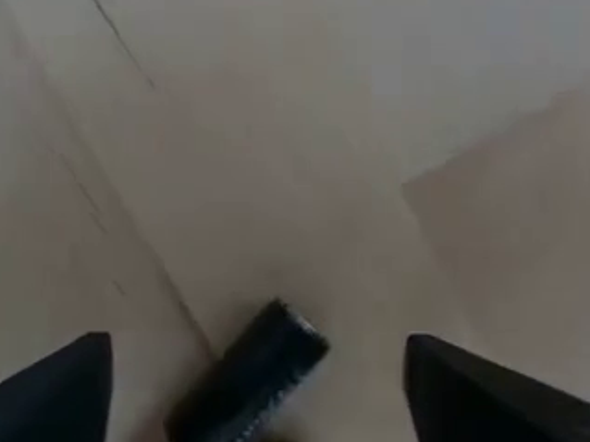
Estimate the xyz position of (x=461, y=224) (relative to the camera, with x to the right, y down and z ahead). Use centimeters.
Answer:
(3.0, 0.1, 11.9)

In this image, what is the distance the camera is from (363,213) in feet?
0.378

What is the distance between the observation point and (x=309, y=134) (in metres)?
0.111

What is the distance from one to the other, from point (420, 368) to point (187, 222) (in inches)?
1.86

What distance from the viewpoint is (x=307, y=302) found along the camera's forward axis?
116 millimetres

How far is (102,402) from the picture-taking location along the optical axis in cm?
9.2

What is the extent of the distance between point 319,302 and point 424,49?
0.049m

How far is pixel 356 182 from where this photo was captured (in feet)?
0.374

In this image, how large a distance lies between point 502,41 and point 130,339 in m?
0.086

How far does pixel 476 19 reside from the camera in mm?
113

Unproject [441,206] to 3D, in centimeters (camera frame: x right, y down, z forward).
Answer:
(2.6, -0.3, 11.8)

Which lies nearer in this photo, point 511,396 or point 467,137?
point 511,396

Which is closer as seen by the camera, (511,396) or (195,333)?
(511,396)

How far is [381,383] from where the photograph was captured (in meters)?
0.121

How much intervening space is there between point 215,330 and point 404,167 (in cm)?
4.6

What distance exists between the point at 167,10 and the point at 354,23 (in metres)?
0.033

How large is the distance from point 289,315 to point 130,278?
1.19 inches

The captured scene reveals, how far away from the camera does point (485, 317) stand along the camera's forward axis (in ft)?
0.403

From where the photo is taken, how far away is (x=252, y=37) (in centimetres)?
10.6

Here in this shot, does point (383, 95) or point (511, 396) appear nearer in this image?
point (511, 396)

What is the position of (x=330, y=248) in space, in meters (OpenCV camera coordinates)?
(0.006, 0.005, 0.115)
